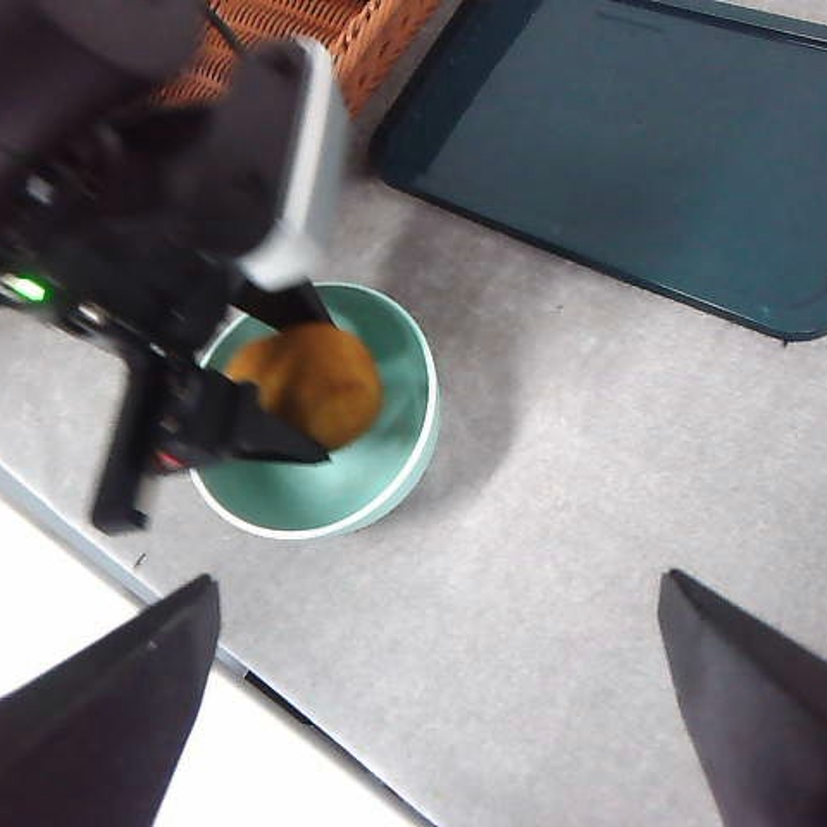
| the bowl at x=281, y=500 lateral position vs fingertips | left 7.1 centimetres |
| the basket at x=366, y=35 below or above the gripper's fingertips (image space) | above |
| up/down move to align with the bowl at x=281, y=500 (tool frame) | down 9.1 centimetres |
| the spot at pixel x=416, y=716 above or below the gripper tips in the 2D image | below |
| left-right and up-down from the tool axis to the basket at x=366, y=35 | left 3.7 centimetres, up 10.7 centimetres |
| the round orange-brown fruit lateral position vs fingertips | left 5.2 centimetres |
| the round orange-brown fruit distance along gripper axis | 19.5 centimetres |
